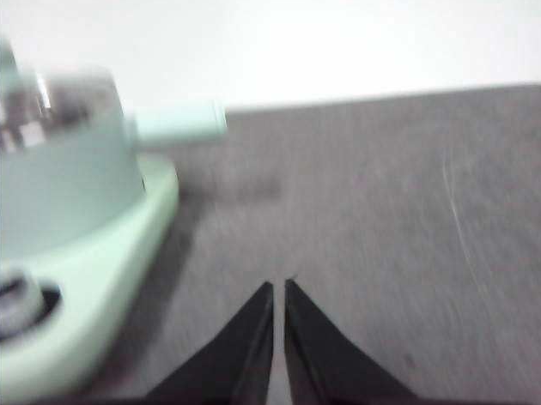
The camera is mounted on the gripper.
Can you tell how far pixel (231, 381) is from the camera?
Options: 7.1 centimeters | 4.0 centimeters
7.1 centimeters
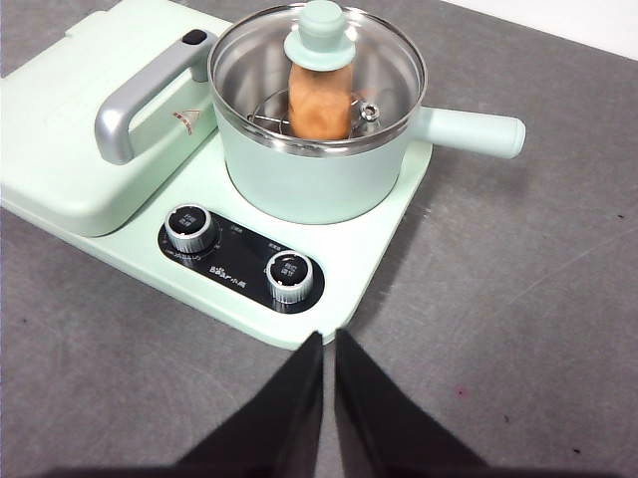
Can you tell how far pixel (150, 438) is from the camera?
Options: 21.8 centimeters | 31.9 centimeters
31.9 centimeters
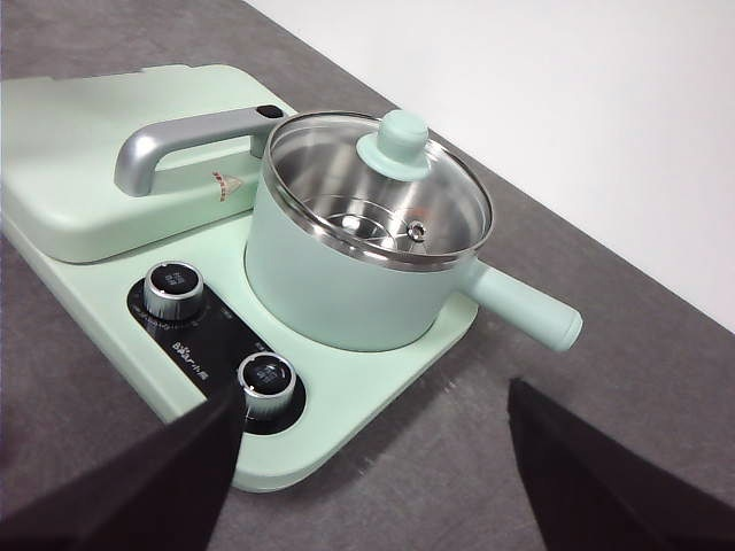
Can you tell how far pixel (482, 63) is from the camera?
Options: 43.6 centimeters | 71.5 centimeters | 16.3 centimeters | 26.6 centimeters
71.5 centimeters
